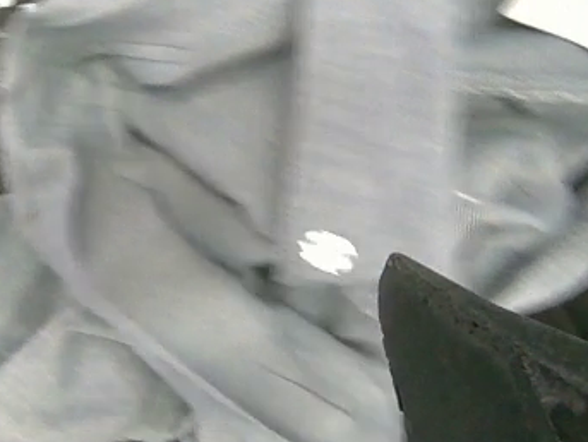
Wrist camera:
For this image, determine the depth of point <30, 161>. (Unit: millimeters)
roughly 218 mm
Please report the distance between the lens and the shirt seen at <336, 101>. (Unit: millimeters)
roughly 196 mm
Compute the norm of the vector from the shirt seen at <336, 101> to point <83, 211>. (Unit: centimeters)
roughly 9 cm
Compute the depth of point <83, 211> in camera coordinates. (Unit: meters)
roughly 0.22 m
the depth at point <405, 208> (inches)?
roughly 8 in
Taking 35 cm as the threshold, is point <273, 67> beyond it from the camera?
no
